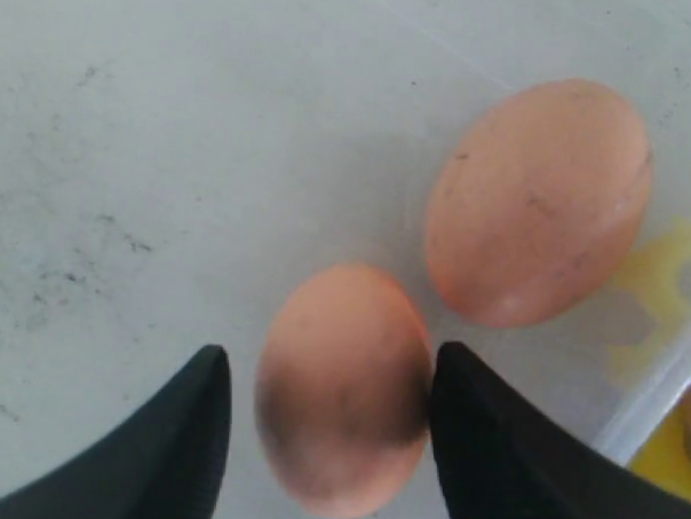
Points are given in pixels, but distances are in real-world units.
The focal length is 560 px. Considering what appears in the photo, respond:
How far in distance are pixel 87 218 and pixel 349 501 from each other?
3.99 inches

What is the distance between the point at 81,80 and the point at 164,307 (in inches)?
2.55

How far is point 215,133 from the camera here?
0.150 m

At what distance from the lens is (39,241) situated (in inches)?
6.17

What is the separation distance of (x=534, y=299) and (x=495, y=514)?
46mm

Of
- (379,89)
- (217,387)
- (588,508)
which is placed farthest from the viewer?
(379,89)

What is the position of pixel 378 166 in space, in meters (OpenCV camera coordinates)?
(0.009, -0.025, 0.149)

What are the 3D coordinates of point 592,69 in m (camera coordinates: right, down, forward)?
(0.063, -0.048, 0.143)

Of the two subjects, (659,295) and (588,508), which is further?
(659,295)

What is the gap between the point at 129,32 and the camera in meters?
0.147

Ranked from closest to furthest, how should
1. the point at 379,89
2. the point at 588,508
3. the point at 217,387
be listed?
the point at 588,508
the point at 217,387
the point at 379,89

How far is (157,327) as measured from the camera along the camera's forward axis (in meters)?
0.159

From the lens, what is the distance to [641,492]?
2.76 inches

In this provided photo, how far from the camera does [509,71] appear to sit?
0.144 meters

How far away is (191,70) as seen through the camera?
14.7cm

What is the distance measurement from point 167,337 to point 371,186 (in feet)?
0.232

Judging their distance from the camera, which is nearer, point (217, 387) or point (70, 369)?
point (217, 387)

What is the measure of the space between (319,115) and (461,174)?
0.046m

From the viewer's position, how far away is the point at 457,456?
106 mm

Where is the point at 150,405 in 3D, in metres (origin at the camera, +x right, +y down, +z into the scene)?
(-0.031, 0.023, 0.091)

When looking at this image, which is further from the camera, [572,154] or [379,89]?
[379,89]

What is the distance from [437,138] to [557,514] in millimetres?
101

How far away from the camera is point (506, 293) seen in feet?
0.387
